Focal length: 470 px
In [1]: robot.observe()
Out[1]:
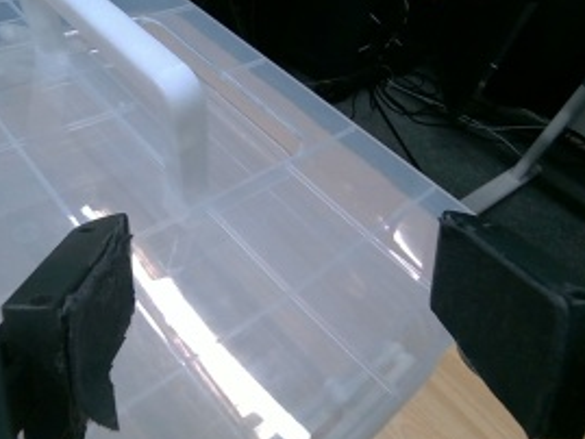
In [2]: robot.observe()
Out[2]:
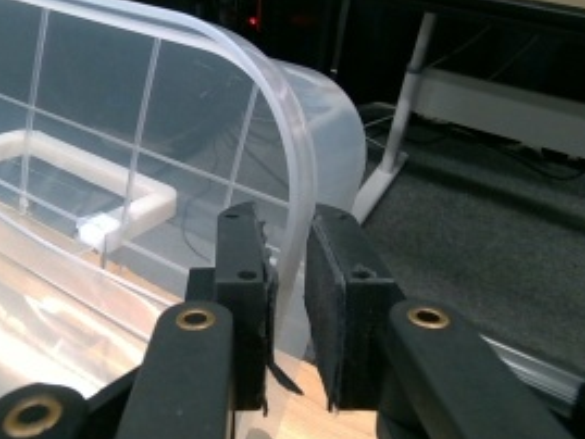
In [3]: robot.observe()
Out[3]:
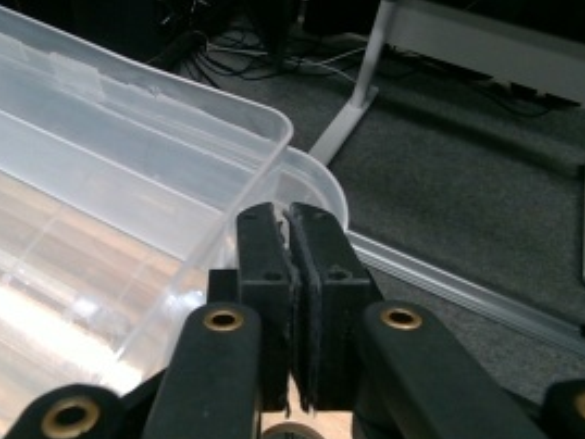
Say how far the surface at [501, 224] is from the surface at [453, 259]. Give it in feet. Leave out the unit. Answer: 0.7
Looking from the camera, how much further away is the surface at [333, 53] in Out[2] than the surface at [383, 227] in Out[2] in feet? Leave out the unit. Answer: 1.3
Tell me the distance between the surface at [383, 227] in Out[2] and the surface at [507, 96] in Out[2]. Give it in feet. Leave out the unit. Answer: 1.6
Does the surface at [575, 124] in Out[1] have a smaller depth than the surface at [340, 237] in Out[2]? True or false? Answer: false
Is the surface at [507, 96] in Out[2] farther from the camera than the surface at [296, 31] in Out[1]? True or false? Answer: false
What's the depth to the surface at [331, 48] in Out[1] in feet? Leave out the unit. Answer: 5.5
